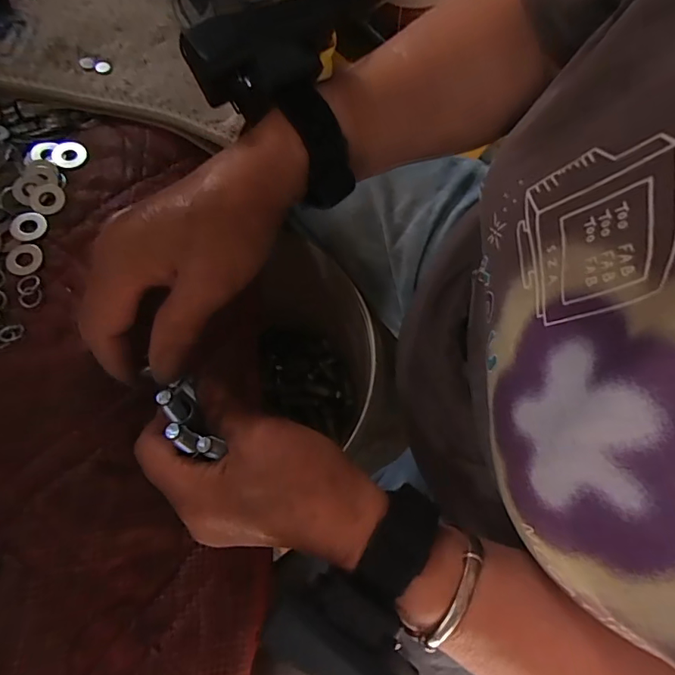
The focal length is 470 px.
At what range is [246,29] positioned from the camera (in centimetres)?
20.6

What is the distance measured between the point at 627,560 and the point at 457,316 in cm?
17.3

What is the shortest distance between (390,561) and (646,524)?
10.1cm

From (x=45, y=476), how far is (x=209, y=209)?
0.549ft

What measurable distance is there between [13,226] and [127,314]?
6.11 inches

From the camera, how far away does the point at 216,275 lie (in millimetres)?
215

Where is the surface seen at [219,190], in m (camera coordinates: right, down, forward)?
(-0.053, -0.066, 0.209)

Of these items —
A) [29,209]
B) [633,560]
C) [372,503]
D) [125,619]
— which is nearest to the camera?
[633,560]

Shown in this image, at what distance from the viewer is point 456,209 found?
0.40 m

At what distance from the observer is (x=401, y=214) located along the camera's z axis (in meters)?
0.41

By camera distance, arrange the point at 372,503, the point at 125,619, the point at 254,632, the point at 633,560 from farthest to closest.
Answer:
the point at 254,632, the point at 125,619, the point at 372,503, the point at 633,560

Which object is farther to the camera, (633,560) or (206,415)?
(206,415)

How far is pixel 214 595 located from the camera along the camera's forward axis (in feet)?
0.87

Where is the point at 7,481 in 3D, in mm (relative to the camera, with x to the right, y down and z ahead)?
(-171, 75, 242)

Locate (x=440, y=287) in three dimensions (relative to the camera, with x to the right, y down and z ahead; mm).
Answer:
(72, -35, 326)

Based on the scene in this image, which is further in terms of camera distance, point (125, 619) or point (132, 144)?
point (132, 144)

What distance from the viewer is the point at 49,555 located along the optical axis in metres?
0.23

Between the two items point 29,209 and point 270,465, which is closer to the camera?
point 270,465

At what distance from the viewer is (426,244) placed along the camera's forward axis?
401mm

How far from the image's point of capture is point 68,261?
0.963 ft

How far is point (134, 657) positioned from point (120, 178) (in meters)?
0.28

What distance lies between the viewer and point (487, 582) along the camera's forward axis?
211 millimetres

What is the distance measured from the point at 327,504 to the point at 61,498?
14.5cm
